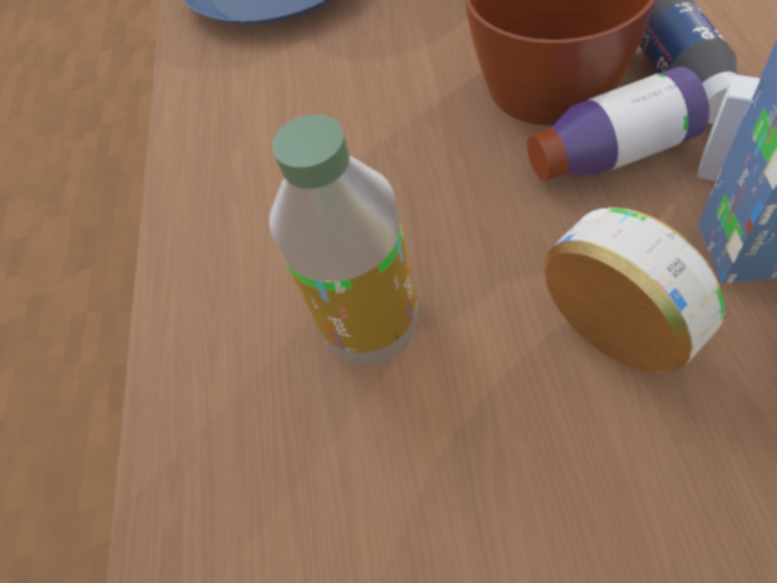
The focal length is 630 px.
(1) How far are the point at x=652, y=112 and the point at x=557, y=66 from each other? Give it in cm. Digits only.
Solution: 6.4
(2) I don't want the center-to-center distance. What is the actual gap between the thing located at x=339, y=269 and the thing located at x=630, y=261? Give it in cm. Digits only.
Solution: 7.1
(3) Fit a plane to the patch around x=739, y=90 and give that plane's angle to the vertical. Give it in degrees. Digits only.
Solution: 89
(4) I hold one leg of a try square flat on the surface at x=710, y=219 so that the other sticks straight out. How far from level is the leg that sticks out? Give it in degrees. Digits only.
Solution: 0
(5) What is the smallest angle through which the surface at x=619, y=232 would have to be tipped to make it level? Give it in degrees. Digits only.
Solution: 16
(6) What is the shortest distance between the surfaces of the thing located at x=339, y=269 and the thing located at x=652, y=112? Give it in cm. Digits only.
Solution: 11.1
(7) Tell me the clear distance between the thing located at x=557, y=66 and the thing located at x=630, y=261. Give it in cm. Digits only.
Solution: 11.4
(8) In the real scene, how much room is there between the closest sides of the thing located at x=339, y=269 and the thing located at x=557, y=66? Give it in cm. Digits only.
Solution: 14.3
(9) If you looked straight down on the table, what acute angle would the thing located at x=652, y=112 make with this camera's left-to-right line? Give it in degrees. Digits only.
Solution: 20
